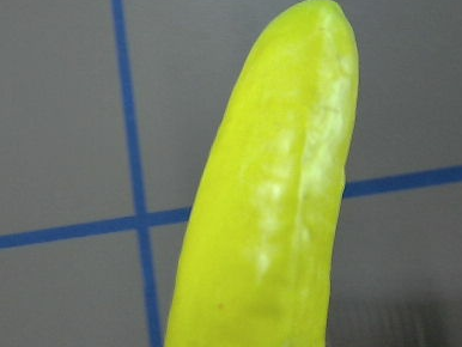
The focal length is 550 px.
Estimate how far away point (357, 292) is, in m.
0.36
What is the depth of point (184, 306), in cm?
14.3
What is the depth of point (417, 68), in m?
0.38
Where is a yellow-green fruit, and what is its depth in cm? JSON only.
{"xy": [248, 310], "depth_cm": 13.1}
